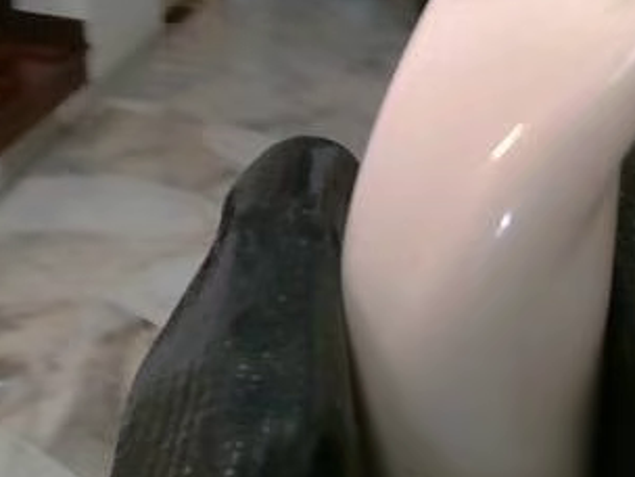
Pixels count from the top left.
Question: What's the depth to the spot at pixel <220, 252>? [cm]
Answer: 7.0 centimeters

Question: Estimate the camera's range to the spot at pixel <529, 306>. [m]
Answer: 0.057 meters

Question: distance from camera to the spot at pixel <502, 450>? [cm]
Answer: 6.1 centimeters

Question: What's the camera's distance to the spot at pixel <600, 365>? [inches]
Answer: 2.4 inches

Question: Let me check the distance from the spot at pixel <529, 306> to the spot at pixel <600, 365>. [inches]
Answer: 0.4 inches

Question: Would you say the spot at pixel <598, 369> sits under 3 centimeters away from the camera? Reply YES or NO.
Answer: NO

